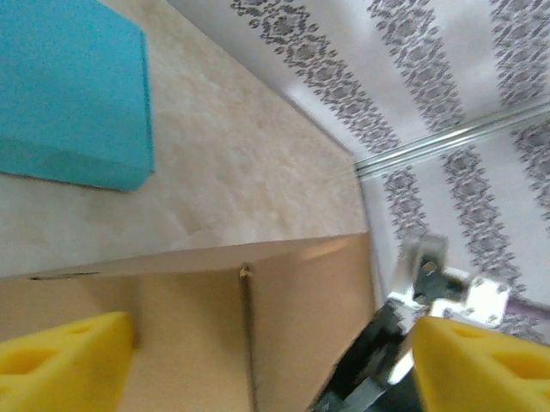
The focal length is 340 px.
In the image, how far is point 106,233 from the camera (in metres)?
0.237

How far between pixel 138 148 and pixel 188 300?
0.610 feet

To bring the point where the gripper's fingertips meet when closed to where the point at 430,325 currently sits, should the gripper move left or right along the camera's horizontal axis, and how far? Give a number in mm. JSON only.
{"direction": "right", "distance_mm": 40}

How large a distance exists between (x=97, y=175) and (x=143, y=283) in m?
0.164

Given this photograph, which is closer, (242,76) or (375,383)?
(375,383)

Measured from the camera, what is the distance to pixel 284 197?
0.464m

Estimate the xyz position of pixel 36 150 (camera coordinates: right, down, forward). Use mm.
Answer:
(-131, -33, 189)

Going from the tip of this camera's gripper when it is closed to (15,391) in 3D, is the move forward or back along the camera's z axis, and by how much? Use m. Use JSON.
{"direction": "back", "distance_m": 0.038}

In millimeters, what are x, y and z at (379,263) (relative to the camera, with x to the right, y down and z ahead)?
(252, 126, 773)

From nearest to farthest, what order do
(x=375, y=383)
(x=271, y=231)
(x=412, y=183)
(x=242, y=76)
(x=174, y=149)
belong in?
(x=375, y=383) → (x=174, y=149) → (x=271, y=231) → (x=242, y=76) → (x=412, y=183)

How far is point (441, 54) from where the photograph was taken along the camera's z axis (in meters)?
0.527

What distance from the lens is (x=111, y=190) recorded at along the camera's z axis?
25.0 cm

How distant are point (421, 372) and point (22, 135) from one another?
0.700 ft

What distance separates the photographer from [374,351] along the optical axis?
196mm

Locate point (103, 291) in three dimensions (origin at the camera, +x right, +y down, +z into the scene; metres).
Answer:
(-0.048, 0.024, 0.097)

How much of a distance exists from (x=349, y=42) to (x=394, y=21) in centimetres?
6.5

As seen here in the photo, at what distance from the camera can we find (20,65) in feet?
0.622

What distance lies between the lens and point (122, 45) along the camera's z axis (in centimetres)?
25.6

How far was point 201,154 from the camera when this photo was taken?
34.6 cm

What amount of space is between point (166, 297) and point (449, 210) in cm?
75.1

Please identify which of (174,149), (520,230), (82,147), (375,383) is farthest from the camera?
(520,230)

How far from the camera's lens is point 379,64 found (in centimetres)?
53.5

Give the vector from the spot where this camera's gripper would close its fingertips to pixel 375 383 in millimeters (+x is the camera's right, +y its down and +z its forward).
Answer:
(51, 52, 71)

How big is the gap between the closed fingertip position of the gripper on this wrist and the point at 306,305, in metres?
0.024

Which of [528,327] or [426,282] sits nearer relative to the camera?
[426,282]

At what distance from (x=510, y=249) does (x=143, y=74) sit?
69.5 cm
